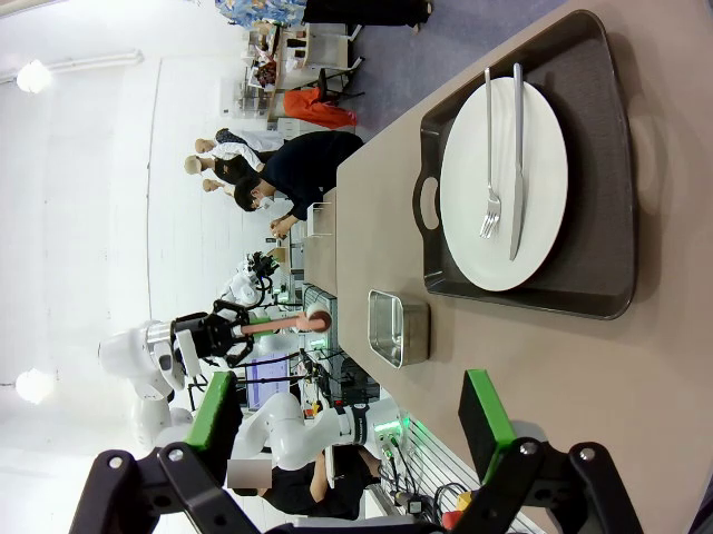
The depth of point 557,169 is 36 centimeters.
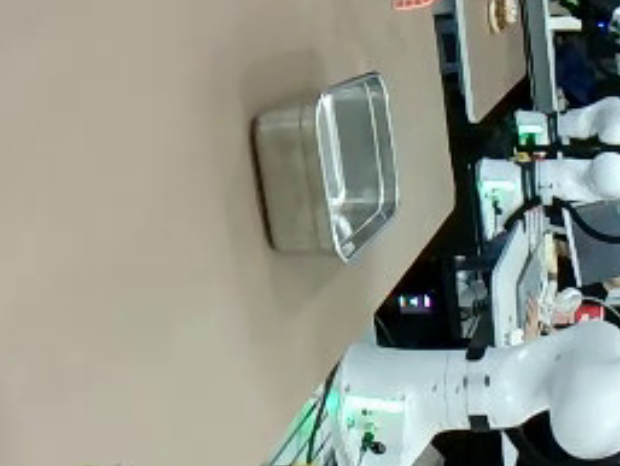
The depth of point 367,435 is 115 centimeters.
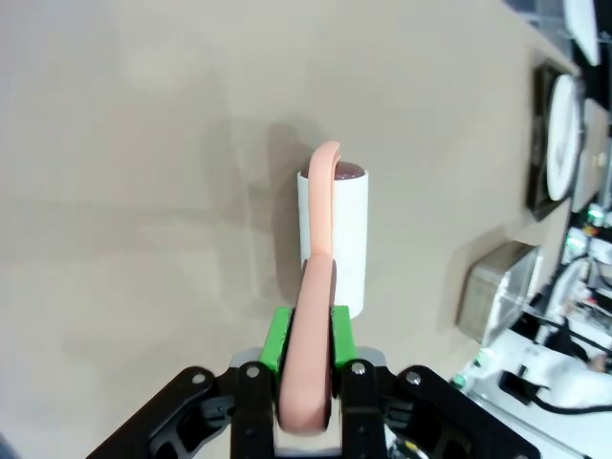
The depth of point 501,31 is 35 centimeters.
